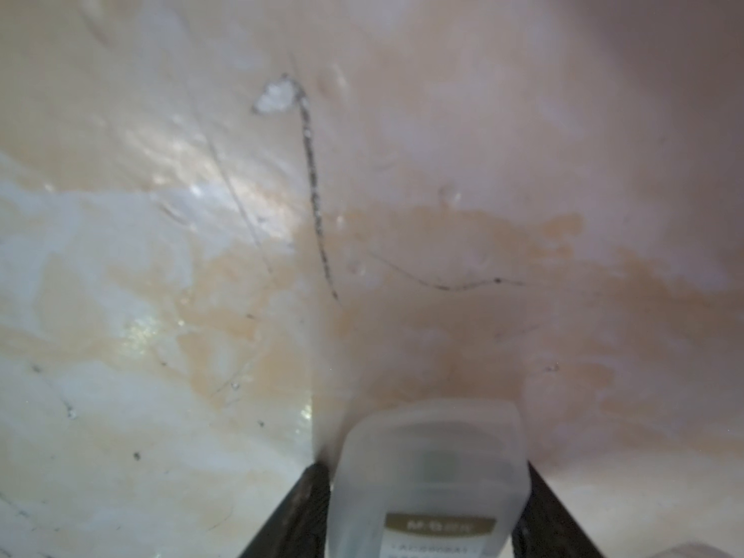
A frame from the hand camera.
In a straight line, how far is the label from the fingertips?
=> I estimate 1.6 centimeters.
